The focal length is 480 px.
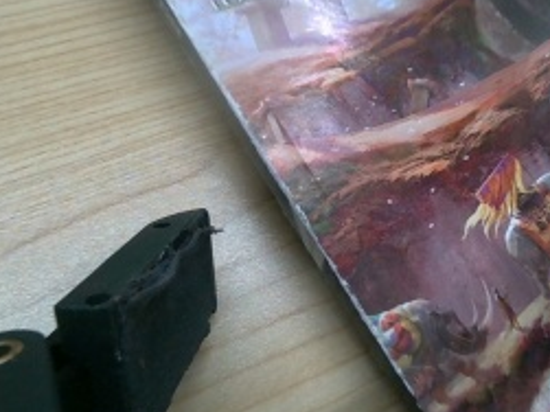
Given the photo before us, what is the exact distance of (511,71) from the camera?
0.342 feet

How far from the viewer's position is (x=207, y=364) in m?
0.098

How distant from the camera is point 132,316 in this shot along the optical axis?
0.064 metres

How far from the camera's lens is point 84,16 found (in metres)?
0.139

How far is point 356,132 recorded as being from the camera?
9.7 centimetres

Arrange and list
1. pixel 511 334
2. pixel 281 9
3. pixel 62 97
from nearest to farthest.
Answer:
pixel 511 334 < pixel 281 9 < pixel 62 97

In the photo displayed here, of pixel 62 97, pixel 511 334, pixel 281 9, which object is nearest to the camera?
pixel 511 334

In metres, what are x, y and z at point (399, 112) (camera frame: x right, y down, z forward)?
(0.027, -0.020, 0.099)

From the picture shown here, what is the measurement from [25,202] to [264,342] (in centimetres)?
6.1

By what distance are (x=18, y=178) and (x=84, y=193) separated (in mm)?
14

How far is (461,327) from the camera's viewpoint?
0.085 metres

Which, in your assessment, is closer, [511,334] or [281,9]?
[511,334]

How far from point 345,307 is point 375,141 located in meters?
0.038

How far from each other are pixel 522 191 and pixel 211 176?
0.235ft

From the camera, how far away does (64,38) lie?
13.5cm

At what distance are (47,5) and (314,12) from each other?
0.079 m

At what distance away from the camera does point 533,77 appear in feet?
0.340

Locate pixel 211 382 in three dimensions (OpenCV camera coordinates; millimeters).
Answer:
(-12, 35, 97)

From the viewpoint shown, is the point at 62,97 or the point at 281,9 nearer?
the point at 281,9

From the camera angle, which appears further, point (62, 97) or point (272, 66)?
point (62, 97)

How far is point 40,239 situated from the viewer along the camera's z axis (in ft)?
0.354

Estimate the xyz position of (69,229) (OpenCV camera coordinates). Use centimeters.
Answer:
(-4.4, 0.5, 11.0)
